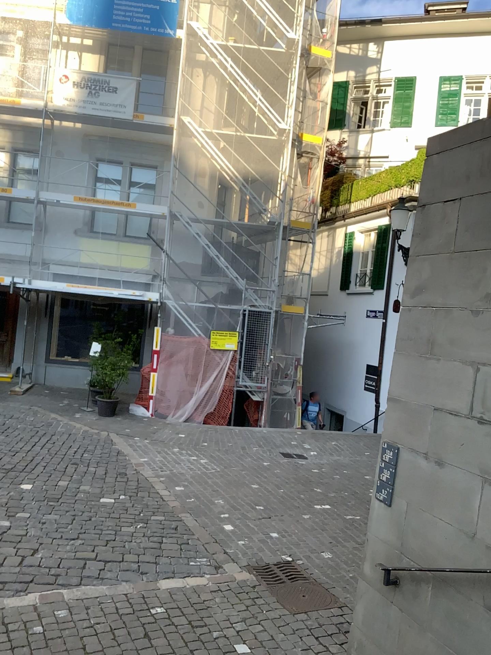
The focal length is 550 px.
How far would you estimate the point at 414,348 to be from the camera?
10.5 ft

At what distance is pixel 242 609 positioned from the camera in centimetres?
430

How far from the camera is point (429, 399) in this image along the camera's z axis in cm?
305

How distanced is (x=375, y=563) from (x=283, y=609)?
4.65ft

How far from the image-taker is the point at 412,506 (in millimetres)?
3076

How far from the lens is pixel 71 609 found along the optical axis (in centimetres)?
409

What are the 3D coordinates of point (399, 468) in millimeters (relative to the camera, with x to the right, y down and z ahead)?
(910, 872, 3225)

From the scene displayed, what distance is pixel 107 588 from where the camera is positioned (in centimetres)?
443

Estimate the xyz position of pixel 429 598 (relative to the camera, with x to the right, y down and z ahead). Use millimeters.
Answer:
(971, 1459, 2869)

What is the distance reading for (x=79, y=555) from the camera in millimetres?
4898

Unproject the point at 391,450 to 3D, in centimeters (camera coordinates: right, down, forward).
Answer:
(89, 79, 331)

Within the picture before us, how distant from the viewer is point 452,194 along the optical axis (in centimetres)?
306

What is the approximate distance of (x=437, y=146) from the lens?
10.4ft

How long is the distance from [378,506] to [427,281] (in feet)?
4.61
